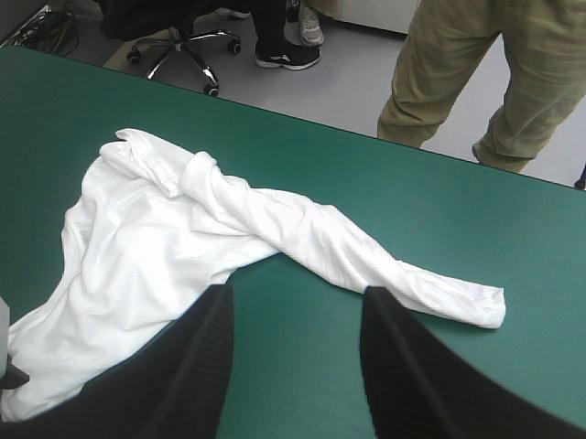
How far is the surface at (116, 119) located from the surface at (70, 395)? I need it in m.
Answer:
0.420 metres
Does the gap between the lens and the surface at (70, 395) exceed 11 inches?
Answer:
yes
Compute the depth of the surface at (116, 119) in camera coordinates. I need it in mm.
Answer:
730 millimetres
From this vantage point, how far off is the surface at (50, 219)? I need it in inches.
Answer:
24.5 inches
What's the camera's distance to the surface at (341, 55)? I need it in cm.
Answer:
201.5 centimetres
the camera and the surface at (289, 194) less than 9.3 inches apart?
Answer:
no
